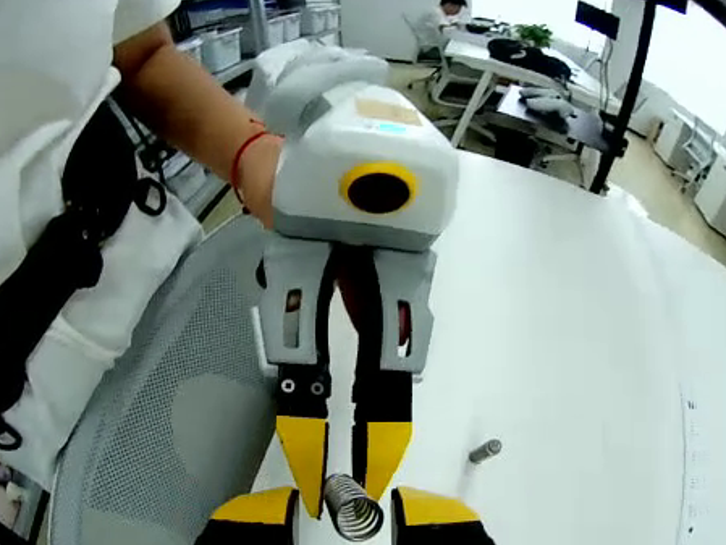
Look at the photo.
1. Tell me how far into the scene point [468, 191] sits, measured from the camera.
59.7 cm
2. Tell me how far into the scene the spring @ [348, 508] sits, measured from the camera.
9.8 cm
3. Tell me how far into the scene point [274, 342] sits, measured from the camera.
13.7 cm
4. Tell me how far into the scene point [396, 144] sits, measured from the camera.
11.1 cm
5. Tell me how far into the scene point [202, 319] sits, measured from the camera.
30.9 cm
6. Tell me how far into the scene point [160, 246] sits, measured from the camera.
24.5 cm
7. What's the depth of point [136, 207] in this frame?
22.0 cm
